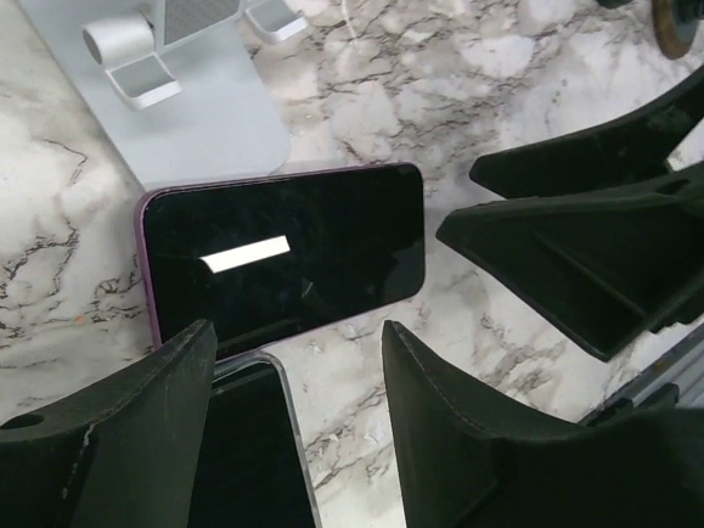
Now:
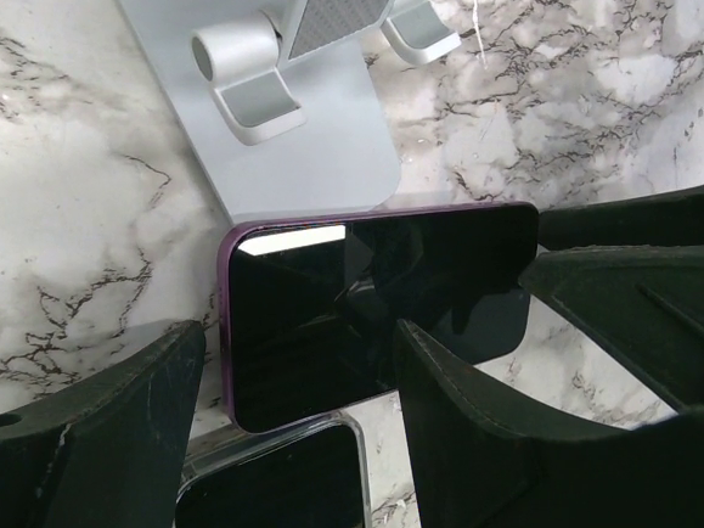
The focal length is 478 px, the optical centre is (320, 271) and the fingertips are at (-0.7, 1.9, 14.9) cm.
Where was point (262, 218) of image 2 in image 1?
[168, 185]
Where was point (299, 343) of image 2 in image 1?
[215, 291]
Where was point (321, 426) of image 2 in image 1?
[245, 363]
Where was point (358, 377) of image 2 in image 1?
[272, 319]
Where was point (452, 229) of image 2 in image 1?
[343, 188]
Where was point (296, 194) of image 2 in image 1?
[197, 164]
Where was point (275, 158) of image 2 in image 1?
[177, 136]
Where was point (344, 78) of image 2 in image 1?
[230, 66]
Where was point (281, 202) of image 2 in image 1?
[185, 172]
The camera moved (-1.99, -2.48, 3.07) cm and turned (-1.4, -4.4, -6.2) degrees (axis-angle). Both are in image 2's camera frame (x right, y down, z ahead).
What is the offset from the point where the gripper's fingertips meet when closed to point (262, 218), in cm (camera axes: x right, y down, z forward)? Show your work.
Match in image 1: (168, 185)
Lens distortion: small
Corrected for the turn = (168, 185) rotated by (1.4, 4.4, 6.2) degrees = (217, 161)
Disparity in y = 161 − 218 = -57 px
Pixels from centre = 161 − 271 = -110 px
Depth = (focal length × move down − pixels from centre × move ahead) / disparity = (478 × (-2.48) − (-110) × 3.07) / (-57) = (-1185.44 − (-337.7)) / (-57) = -847.74 / (-57) = 14.9 cm
Right of the camera = (x − centre x) × depth / focal length = (262 − 320) × 14.9 / 478 = -1.8 cm
Down from the camera = (y − centre y) × depth / focal length = (218 − 271) × 14.9 / 478 = -1.7 cm
From the fingertips = (right, down, depth) − fingertips = (-1.8, -1.7, 14.9) − (-0.7, 1.9, 14.9) = (-1.1, -3.6, 0.0) cm
If I closed now, would that point be between the fingertips? no
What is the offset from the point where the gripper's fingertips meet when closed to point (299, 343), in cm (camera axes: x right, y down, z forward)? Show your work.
Match in image 1: (215, 291)
Lens distortion: small
Corrected for the turn = (215, 291) rotated by (1.4, 4.4, 6.2) degrees = (252, 270)
Disparity in y = 270 − 343 = -73 px
Pixels from centre = 270 − 271 = -1 px
Depth = (focal length × move down − pixels from centre × move ahead) / disparity = (478 × (-2.48) − (-1) × 3.07) / (-73) = (-1185.44 − (-3.07)) / (-73) = -1182.37 / (-73) = 16.2 cm
Right of the camera = (x − centre x) × depth / focal length = (299 − 320) × 16.2 / 478 = -0.7 cm
Down from the camera = (y − centre y) × depth / focal length = (343 − 271) × 16.2 / 478 = 2.4 cm
From the fingertips = (right, down, depth) − fingertips = (-0.7, 2.4, 16.2) − (-0.7, 1.9, 14.9) = (0.0, 0.5, 1.3) cm
If I closed now, would that point be between the fingertips? maybe
